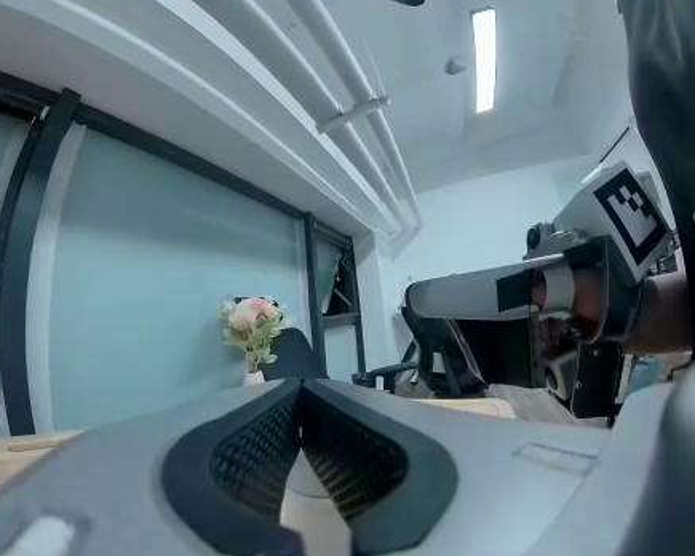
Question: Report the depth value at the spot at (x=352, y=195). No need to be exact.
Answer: 2.1 meters

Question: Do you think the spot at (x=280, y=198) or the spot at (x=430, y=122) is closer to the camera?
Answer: the spot at (x=280, y=198)

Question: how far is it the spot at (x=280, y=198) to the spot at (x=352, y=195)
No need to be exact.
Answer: 0.7 meters

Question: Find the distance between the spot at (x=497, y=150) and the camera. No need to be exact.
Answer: 2.9 meters

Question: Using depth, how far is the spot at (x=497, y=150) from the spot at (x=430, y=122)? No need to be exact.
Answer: 1.0 meters

